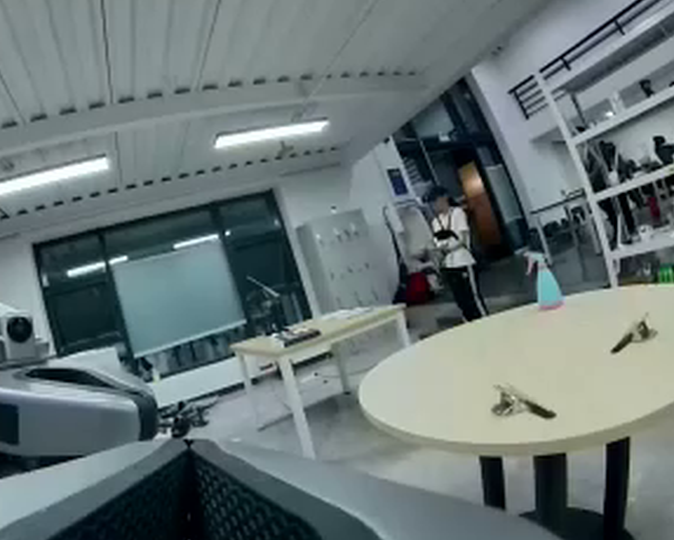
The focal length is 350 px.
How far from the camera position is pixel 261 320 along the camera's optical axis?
4.800 m

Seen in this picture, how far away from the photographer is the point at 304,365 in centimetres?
481.3

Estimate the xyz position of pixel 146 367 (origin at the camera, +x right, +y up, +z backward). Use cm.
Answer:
(-233.2, -130.5, -399.2)

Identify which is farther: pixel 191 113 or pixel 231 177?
pixel 231 177

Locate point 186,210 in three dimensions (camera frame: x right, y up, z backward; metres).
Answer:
(-2.019, 0.837, -4.532)

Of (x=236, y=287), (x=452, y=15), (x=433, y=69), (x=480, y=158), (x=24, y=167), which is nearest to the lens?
(x=24, y=167)

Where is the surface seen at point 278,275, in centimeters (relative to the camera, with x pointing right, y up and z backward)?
(-81.7, -8.8, -507.5)

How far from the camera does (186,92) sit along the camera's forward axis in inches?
102.57

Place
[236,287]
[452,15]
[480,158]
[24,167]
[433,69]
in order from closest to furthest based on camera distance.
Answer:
[24,167]
[452,15]
[433,69]
[236,287]
[480,158]

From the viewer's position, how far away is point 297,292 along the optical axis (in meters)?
5.188

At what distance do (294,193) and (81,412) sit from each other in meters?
5.195

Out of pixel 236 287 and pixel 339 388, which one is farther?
pixel 236 287

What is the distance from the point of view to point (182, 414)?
3397 millimetres

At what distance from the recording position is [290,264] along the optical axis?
17.047 feet

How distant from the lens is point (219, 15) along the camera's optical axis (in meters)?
1.973

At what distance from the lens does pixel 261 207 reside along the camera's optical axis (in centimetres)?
510.5

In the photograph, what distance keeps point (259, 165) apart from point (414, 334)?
10.384 ft

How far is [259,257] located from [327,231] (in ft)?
3.343

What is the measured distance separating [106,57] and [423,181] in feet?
18.990

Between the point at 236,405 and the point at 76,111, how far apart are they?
3.382 meters

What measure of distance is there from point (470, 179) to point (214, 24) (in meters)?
6.363

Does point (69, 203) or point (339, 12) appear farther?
point (69, 203)

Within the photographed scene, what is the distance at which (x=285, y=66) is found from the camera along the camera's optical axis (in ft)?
9.528
